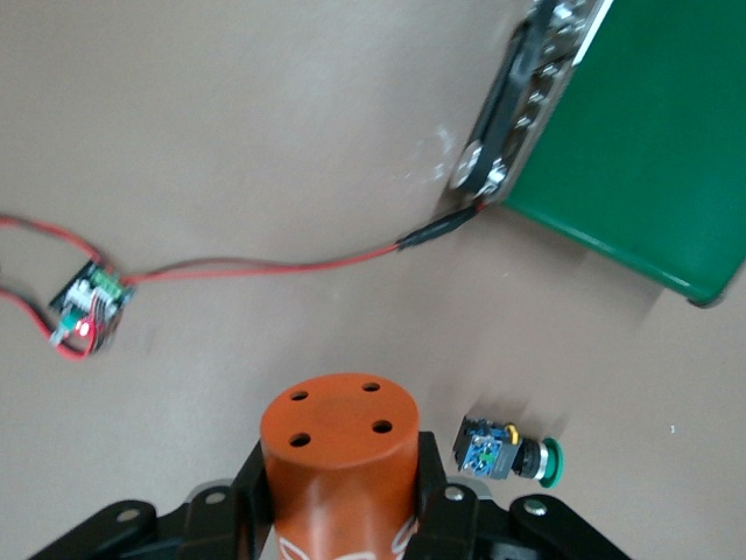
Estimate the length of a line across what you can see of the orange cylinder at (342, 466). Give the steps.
Physical size ≈ 4.1 cm
Opposite edges: (265, 466), (416, 466)
Apparent size = 416 − 265 = 151 px
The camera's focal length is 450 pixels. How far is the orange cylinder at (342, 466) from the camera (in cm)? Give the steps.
Depth = focal length × physical size / apparent size = 450 × 4.1 / 151 = 12.2 cm
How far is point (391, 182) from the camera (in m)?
0.308
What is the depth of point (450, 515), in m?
0.106
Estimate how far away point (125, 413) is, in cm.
33.8
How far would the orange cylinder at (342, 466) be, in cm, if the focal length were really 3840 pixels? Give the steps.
Depth = focal length × physical size / apparent size = 3840 × 4.1 / 151 = 104.3 cm
